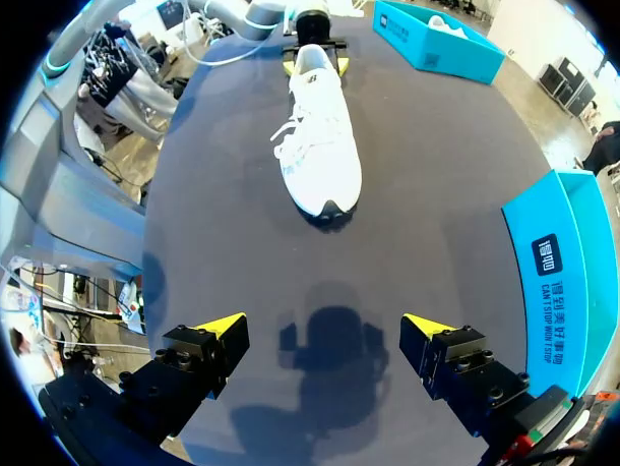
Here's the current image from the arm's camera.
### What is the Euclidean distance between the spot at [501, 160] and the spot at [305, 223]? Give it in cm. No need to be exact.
42 centimeters

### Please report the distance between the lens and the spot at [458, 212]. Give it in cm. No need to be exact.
27 centimeters

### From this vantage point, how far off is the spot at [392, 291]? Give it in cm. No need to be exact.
25 centimeters

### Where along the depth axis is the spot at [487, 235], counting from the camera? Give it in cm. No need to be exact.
25 centimeters

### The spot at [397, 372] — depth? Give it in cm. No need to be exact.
21 centimeters

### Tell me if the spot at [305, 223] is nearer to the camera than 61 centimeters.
yep

